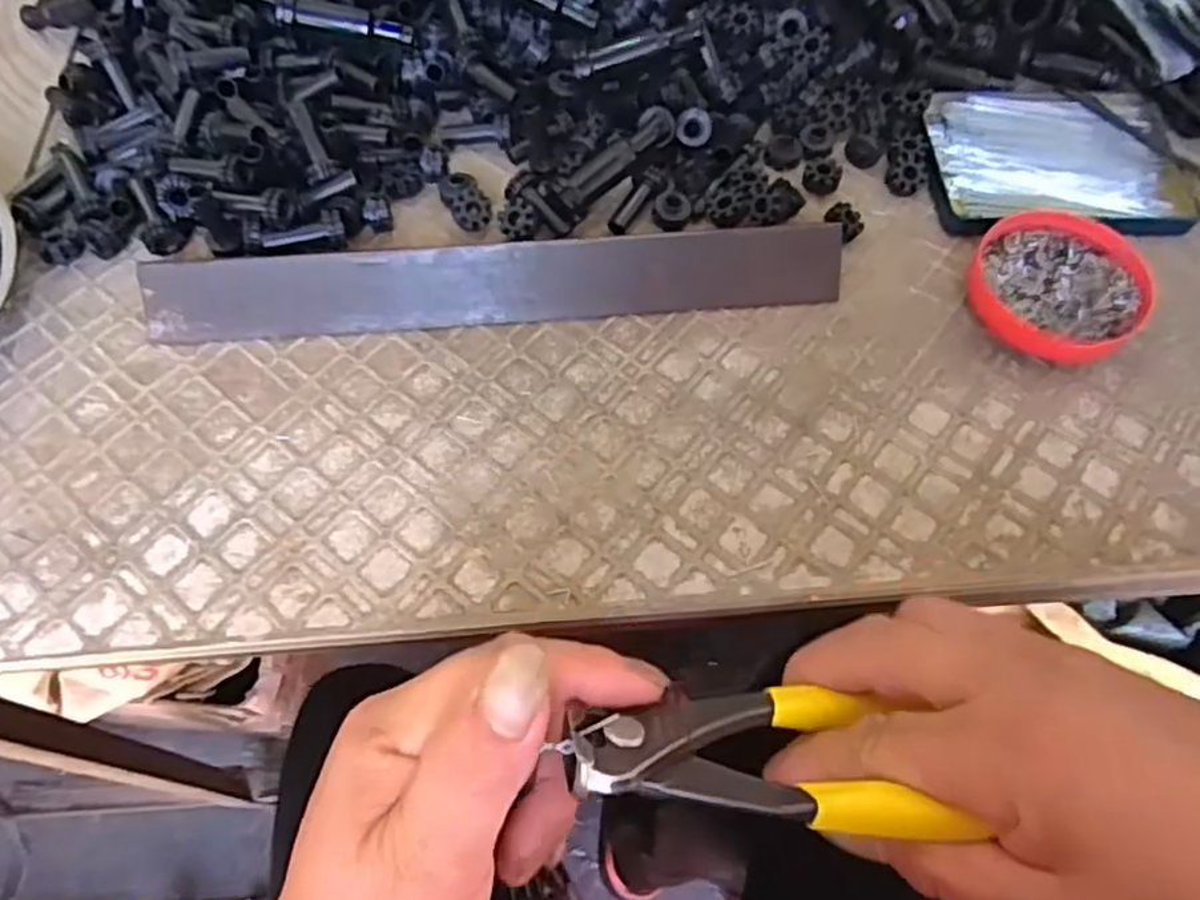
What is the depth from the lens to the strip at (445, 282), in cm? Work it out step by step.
Edge pixels: (144, 305), (839, 265)
Actual size parallel to the image plane ≈ 32.3 cm
Apparent size = √((839 - 144)² + (305 - 265)²) = 696 px
Focal length ≈ 800 px
Depth = focal length · actual size / apparent size = 800 · 32.3 / 696 = 37.1 cm
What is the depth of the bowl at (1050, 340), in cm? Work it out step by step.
Edge pixels: (965, 287), (1156, 287)
Actual size parallel to the image plane ≈ 8.9 cm
Apparent size = 1156 - 965 = 191 px
Depth = focal length · actual size / apparent size = 800 · 8.9 / 191 = 37.3 cm
